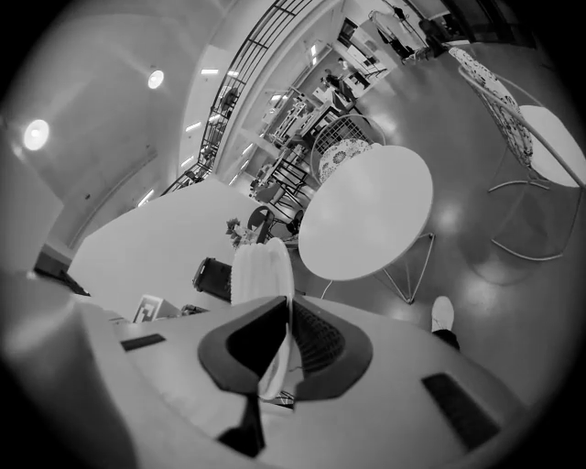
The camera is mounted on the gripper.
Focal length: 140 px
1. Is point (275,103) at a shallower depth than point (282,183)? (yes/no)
No.
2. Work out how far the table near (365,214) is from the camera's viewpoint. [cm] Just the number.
35
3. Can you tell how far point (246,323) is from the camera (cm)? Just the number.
6
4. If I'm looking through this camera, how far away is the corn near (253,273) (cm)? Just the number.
13
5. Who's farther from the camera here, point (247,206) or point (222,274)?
point (247,206)
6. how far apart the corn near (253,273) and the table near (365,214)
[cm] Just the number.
33
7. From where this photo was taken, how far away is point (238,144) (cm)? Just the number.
440
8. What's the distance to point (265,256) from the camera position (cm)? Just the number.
14
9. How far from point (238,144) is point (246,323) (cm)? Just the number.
575
